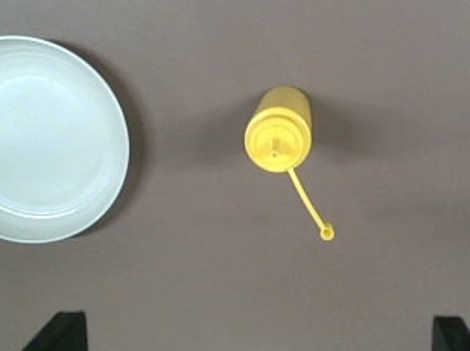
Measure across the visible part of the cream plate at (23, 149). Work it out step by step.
Physical size: about 19.6 cm
Opposite edges: (22, 37), (22, 242)
Apparent size = 242 - 37 = 205 px
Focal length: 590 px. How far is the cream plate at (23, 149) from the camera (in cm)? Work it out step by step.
Depth = focal length * physical size / apparent size = 590 * 19.6 / 205 = 56.4 cm
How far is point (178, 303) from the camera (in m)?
0.596
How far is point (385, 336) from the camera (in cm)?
59.9
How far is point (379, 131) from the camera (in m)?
0.559
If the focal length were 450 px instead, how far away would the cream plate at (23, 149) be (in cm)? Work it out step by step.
Depth = focal length * physical size / apparent size = 450 * 19.6 / 205 = 43.0 cm
